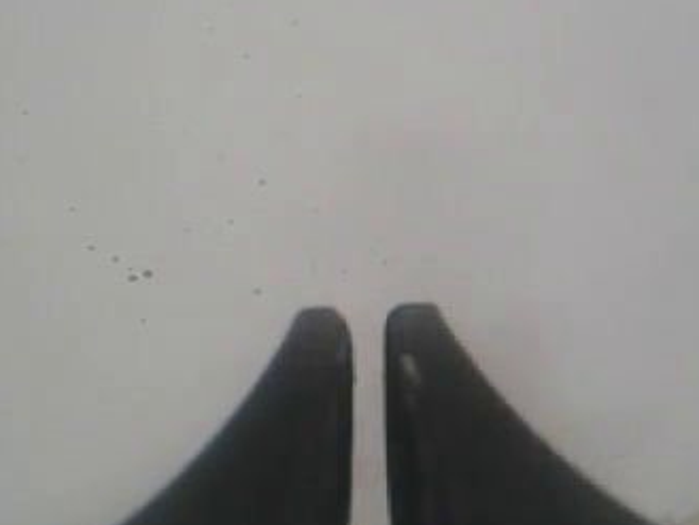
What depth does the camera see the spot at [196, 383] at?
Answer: about 64.1 cm
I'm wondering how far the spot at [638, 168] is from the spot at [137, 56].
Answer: about 35.0 cm
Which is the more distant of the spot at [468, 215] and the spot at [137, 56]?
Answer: the spot at [468, 215]
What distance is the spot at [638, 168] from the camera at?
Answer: about 71.8 cm
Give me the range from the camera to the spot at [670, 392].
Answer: about 77.8 cm
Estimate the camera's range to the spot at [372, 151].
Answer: about 64.8 cm
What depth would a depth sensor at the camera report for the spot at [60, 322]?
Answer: about 60.5 cm
